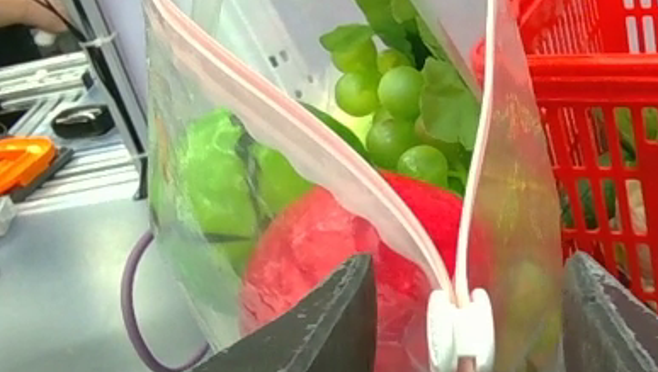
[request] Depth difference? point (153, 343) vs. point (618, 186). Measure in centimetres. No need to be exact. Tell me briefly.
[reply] Roughly 25 cm farther from the camera.
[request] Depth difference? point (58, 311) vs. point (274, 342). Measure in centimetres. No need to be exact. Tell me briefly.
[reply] Roughly 65 cm farther from the camera.
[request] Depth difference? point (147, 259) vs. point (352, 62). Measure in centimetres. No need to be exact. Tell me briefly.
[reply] Roughly 55 cm farther from the camera.
